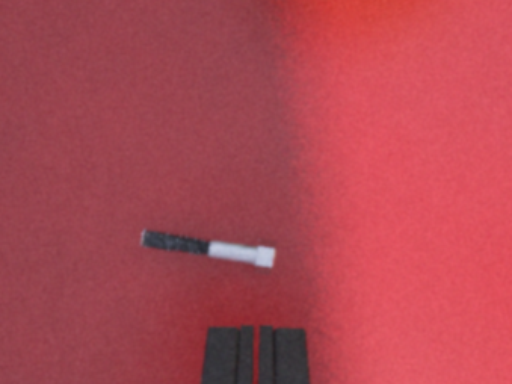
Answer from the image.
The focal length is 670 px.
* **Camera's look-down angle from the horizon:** 84°
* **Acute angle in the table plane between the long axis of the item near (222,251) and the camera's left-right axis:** 9°
